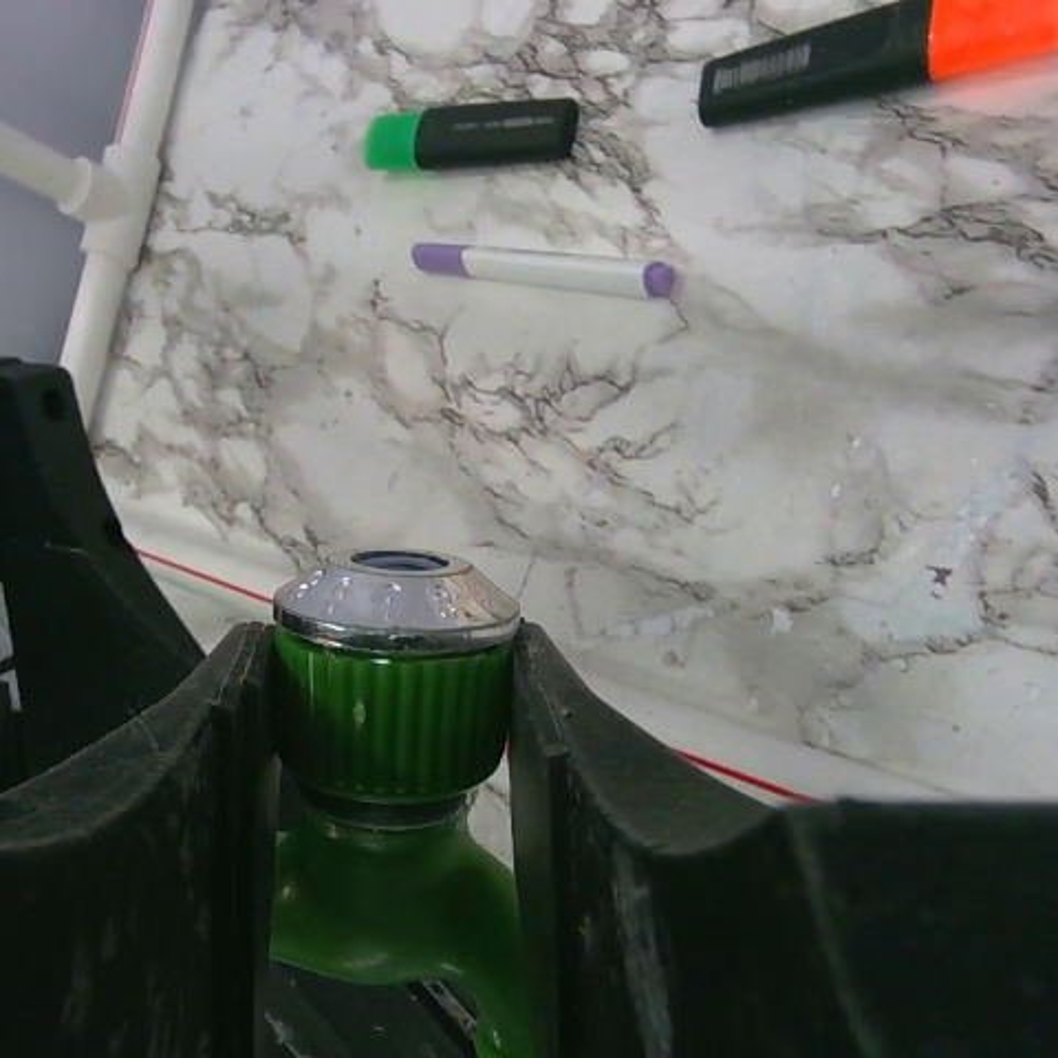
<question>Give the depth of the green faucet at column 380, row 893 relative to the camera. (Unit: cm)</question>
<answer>Its depth is about 11.6 cm.</answer>
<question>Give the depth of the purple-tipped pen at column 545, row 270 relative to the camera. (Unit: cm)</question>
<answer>Its depth is about 33.7 cm.</answer>
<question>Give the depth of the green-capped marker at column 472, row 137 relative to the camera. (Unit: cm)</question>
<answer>Its depth is about 36.0 cm.</answer>
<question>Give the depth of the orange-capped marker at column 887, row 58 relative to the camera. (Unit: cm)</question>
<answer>Its depth is about 26.0 cm.</answer>
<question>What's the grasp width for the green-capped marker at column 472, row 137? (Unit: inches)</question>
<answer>Somewhere near 1.0 in.</answer>
